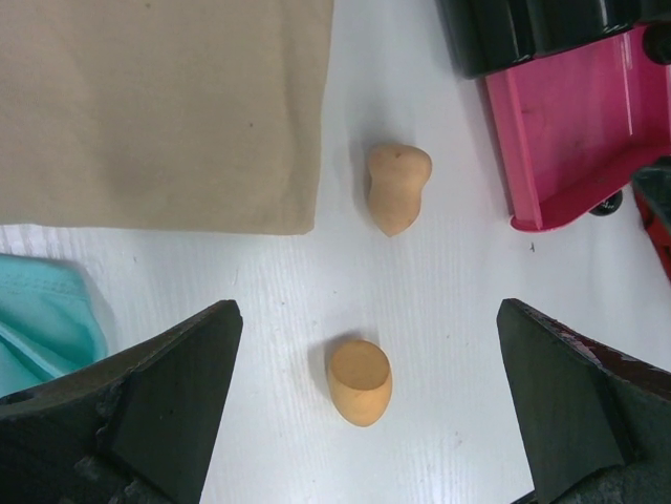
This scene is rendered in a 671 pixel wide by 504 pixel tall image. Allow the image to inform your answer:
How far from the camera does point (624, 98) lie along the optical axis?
14.48 inches

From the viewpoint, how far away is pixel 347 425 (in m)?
0.305

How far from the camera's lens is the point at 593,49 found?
1.122 ft

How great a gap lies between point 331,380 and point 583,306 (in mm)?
256

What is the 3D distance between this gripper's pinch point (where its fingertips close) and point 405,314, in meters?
0.170

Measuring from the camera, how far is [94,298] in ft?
0.777

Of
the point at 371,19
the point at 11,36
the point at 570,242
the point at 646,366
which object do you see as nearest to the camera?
the point at 646,366

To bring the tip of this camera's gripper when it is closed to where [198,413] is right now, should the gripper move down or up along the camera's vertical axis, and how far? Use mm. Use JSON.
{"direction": "down", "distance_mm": 21}

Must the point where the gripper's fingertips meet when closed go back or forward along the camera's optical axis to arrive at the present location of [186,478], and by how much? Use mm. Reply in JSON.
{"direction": "back", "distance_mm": 40}

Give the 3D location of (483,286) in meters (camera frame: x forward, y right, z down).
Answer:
(0.339, 0.114, 0.026)

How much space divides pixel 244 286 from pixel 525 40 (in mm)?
210

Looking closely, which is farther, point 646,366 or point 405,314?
point 405,314

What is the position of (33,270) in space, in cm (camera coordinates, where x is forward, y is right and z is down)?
(22.0, -13.9, 0.8)

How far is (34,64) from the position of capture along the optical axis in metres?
0.199

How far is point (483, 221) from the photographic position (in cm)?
33.2

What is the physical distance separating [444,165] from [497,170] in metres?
0.050

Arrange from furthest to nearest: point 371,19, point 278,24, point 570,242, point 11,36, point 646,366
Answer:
point 570,242 → point 371,19 → point 278,24 → point 11,36 → point 646,366

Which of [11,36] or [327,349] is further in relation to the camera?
[327,349]

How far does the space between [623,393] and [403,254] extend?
0.234 metres

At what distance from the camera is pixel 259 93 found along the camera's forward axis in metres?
0.236

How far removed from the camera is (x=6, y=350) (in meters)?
0.212

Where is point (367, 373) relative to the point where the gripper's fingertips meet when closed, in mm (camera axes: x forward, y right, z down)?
(122, 9, 54)

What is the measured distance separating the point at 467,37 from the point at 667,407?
0.263 meters

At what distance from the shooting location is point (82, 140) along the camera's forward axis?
0.209 m

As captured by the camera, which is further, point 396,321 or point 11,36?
point 396,321

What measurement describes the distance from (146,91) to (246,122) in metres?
0.047

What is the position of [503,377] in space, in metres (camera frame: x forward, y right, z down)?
(0.360, 0.138, 0.103)
